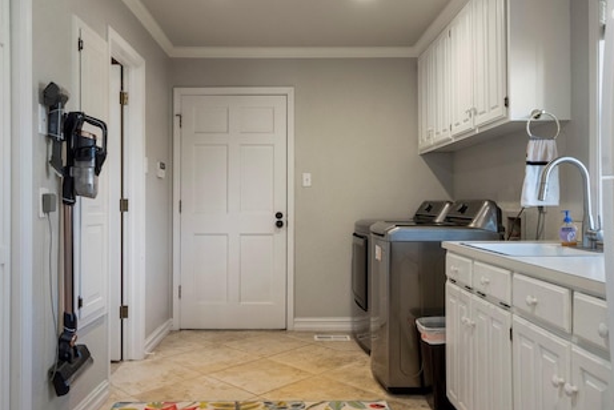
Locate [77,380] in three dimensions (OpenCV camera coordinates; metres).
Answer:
(-1.15, 0.88, 2.32)

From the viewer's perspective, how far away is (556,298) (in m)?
1.42

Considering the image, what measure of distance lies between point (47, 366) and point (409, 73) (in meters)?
3.42

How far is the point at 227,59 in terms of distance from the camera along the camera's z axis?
4.02 metres

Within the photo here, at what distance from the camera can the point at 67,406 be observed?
7.17ft

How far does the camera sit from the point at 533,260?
1.66 m

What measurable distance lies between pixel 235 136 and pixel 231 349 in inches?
70.1

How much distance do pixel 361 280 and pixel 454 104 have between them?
1482mm

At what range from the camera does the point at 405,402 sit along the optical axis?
2635mm

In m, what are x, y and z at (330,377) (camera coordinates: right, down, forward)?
(0.15, 1.11, 3.00)

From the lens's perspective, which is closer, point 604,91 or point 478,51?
point 604,91

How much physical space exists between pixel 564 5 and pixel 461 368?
1.86 metres

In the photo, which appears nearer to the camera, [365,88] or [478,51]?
[478,51]

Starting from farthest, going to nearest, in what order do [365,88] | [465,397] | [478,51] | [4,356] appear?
[365,88]
[478,51]
[465,397]
[4,356]

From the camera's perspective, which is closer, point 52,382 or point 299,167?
point 52,382

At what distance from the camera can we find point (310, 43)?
3853 millimetres

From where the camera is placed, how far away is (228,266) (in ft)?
13.4

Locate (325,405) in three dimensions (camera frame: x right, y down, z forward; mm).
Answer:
(102, 1103, 2574)

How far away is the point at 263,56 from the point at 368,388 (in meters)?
2.78

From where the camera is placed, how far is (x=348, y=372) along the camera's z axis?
10.2ft

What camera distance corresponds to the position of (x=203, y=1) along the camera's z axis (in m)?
3.01

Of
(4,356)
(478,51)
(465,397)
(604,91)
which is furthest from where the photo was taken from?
(478,51)

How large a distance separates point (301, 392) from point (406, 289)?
87cm
